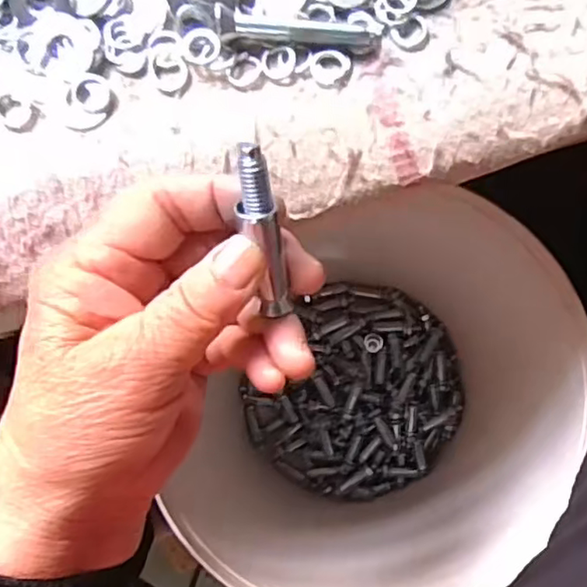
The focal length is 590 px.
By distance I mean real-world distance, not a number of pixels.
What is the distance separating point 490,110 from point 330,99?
63 mm

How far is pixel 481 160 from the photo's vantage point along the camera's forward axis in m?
0.244

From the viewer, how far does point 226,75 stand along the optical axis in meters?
0.259

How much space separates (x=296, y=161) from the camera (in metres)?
0.246

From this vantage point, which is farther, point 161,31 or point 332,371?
point 332,371

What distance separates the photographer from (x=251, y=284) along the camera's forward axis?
0.196 m

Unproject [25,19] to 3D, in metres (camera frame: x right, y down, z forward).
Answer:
(-0.095, -0.096, 0.262)

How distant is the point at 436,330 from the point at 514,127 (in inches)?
18.64

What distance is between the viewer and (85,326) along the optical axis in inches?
7.55

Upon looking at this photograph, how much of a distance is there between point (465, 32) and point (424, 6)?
1.9 cm

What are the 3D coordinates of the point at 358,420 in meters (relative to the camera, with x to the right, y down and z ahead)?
(0.081, 0.153, 0.669)

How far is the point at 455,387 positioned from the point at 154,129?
54.1 centimetres

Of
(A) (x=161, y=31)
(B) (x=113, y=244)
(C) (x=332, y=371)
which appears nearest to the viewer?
(B) (x=113, y=244)

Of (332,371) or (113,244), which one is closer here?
(113,244)

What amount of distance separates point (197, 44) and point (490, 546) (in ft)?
1.240

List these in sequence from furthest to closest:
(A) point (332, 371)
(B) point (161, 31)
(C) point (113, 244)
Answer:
(A) point (332, 371), (B) point (161, 31), (C) point (113, 244)

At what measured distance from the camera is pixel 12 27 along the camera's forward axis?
0.858 ft

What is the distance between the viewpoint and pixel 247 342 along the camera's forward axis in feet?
0.708

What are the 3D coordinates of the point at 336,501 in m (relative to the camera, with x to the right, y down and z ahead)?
(0.055, 0.257, 0.680)

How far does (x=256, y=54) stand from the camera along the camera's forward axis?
25.8 cm

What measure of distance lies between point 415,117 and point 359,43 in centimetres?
3.7

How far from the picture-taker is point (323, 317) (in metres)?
0.714
